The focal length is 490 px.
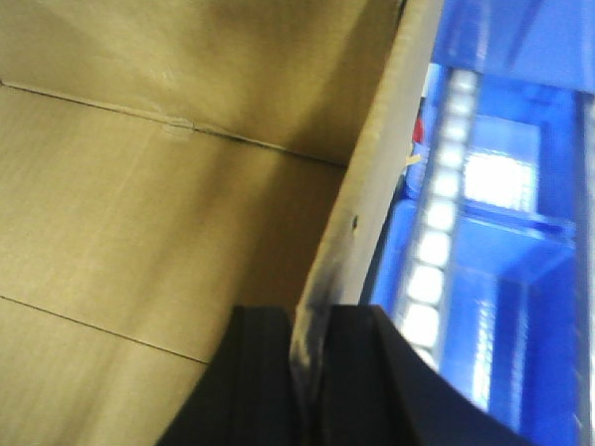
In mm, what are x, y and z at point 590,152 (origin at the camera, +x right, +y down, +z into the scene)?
(267, -64, 448)

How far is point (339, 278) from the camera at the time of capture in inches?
4.52

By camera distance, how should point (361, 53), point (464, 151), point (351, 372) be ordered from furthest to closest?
point (464, 151), point (361, 53), point (351, 372)

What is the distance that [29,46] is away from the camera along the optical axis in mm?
328

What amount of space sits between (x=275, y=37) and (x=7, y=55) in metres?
0.219

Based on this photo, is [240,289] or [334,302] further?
[240,289]

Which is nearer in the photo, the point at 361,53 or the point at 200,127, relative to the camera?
the point at 361,53

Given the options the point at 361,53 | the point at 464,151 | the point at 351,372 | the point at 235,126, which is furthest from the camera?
the point at 464,151

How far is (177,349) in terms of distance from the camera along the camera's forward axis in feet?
0.945

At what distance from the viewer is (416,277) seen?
380mm

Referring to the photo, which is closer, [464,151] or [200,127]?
[200,127]

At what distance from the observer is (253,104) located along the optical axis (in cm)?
29.7

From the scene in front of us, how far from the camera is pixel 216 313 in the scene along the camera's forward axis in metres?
0.293

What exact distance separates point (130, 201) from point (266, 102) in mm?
113

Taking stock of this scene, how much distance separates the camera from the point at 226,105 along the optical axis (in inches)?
12.06

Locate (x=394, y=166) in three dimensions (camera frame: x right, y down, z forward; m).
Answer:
(0.041, -0.024, 0.208)

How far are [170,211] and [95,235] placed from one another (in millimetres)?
51

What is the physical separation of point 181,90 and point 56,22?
8.3cm

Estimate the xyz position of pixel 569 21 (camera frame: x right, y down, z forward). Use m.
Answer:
(0.243, -0.180, 0.435)

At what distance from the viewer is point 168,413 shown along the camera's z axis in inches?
11.05

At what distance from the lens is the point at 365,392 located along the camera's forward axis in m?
0.086

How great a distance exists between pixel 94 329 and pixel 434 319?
0.231m

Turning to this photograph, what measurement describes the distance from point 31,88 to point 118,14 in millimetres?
151
